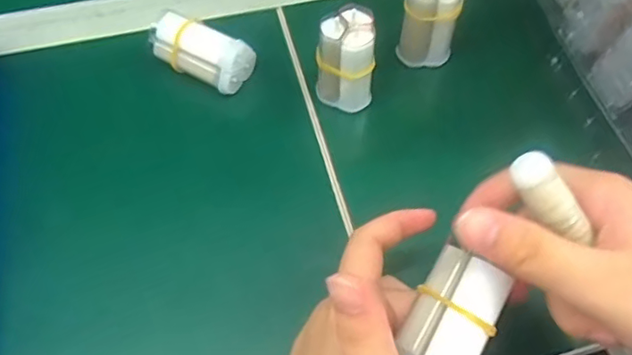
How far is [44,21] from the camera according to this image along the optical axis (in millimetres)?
426

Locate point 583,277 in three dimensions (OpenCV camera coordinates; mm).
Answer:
(97, 37, 205)

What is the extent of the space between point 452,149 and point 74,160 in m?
0.257

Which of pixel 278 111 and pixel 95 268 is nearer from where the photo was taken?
pixel 95 268

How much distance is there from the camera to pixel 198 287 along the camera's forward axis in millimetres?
326

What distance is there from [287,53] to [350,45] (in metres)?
0.085

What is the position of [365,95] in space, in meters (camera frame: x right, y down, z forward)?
(0.033, -0.055, 0.384)

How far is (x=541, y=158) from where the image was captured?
218mm

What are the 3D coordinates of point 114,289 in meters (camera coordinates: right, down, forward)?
(-0.110, 0.061, 0.321)

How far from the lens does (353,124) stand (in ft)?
1.370

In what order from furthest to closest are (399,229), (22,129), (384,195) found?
(384,195) > (22,129) > (399,229)

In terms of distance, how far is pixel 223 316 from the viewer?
319 mm

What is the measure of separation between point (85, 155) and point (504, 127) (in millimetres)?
288

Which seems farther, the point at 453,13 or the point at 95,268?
the point at 453,13

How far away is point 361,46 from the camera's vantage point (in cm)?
34.5

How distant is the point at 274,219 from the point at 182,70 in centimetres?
12.4

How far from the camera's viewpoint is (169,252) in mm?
335

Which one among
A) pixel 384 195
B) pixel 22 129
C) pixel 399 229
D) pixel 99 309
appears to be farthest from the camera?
pixel 384 195

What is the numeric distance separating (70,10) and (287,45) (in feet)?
0.541

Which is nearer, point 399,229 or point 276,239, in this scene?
point 399,229

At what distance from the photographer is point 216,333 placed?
314mm

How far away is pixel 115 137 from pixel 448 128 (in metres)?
0.233

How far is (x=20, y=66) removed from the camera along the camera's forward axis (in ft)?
1.264
